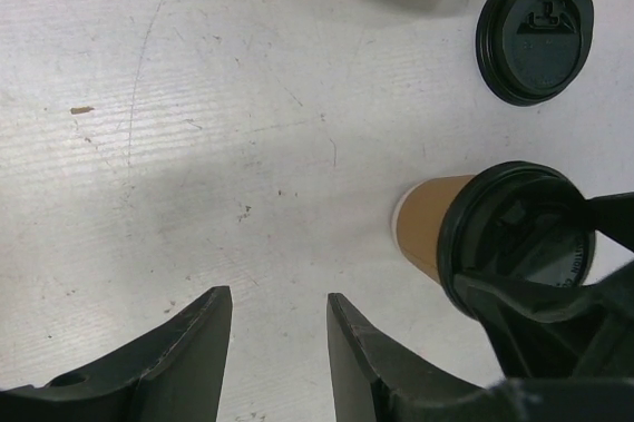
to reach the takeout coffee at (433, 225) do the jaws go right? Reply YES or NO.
YES
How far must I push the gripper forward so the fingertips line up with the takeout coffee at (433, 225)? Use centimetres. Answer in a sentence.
Measured along the approach axis, the fingertips are short of the takeout coffee at (433, 225) by 8.2 cm.
